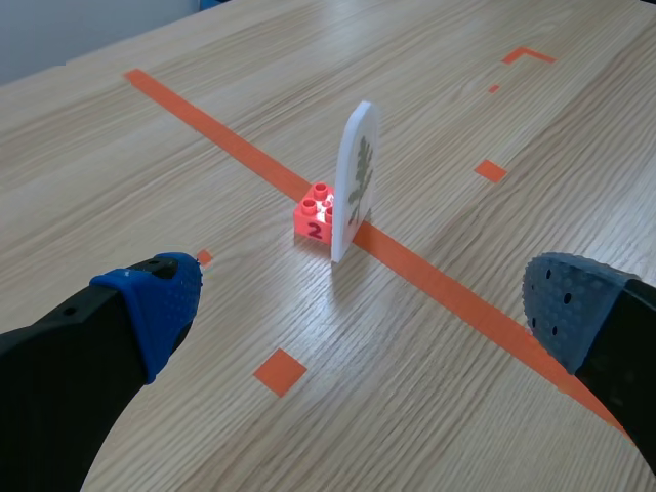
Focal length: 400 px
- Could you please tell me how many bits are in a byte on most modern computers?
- Eight bits
- Identify the one closer to the camera: the spot at pixel x=248, y=256 or the card seen at x=355, y=179. Reply in plain English.
- Of the spot at pixel x=248, y=256 and the card seen at x=355, y=179, the one in front from the camera's view is the card seen at x=355, y=179.
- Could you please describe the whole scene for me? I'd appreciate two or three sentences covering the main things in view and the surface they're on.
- A small red studded brick marked with a 2 stands on a light wood-grain table, next to an upright white panel with a rounded top and a greenish printed design. A long strip of orange tape runs diagonally across the table beneath them, with several smaller orange tape marks around it. Two dark gripper fingers with blue textured tips reach in from the left and right edges.
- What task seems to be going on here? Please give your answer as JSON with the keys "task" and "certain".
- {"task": "the open gripper appears to be approaching the red brick and white panel, perhaps to pick something up", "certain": false}
- Can you tell if the spot at pixel x=173, y=201 is more than 30 inches away from the camera? (Y/N)
- N
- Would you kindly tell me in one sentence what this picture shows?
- It shows a gripper with blue-tipped fingers open over a wooden table, with a small red brick and an upright white panel between the fingers.
- Which is closest to the camera between the spot at pixel x=598, y=308 and the small red brick seen at x=315, y=218? Reply in plain English.
- From the camera's viewpoint, the closer of the spot at pixel x=598, y=308 and the small red brick seen at x=315, y=218 is the spot at pixel x=598, y=308.
